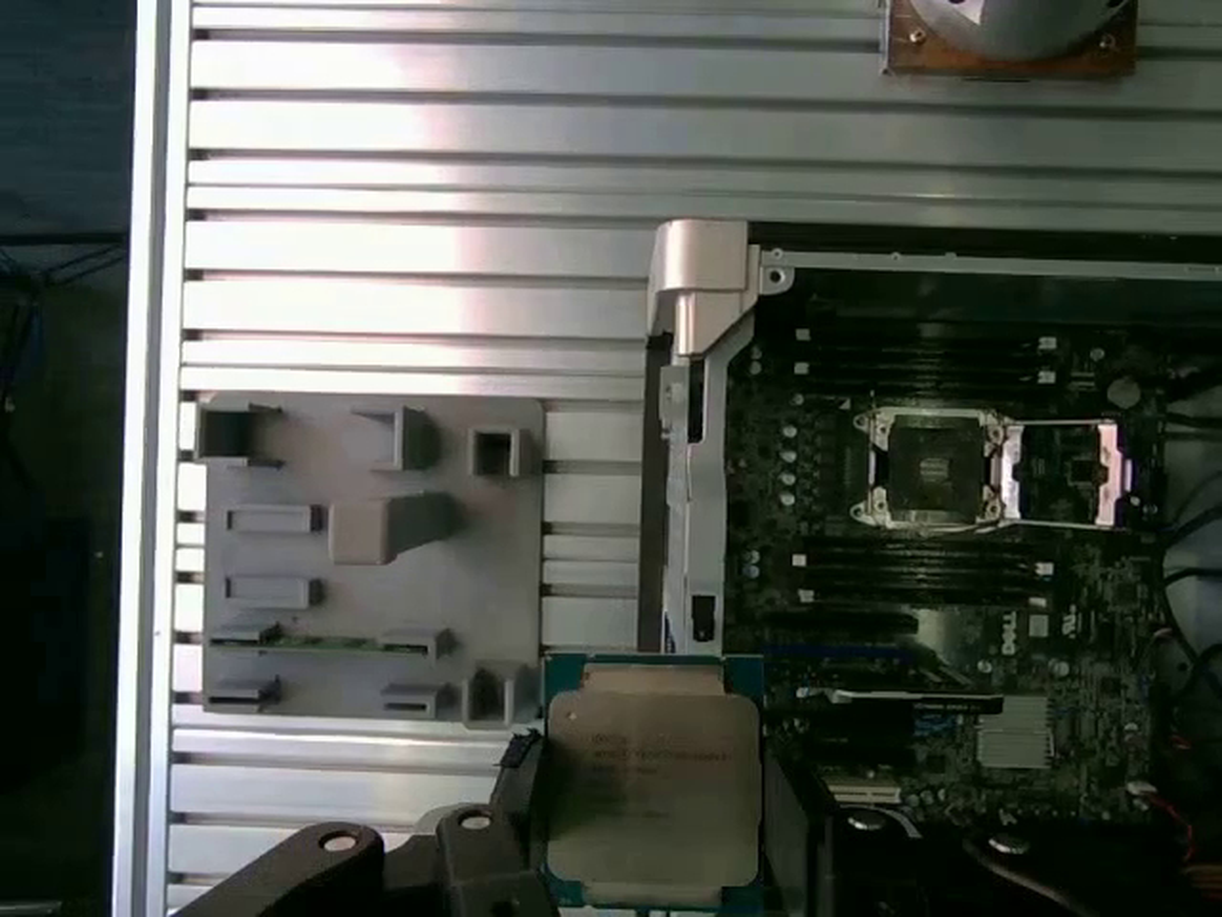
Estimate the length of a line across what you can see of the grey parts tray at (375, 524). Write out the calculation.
Actual span ≈ 21.6 cm
Edge pixels: (206, 556), (538, 562)
Span in pixels = √((538 − 206)² + (562 − 556)²) = 332 px
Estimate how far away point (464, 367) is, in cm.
49.1
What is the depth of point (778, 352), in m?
0.466
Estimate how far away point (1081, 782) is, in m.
0.465
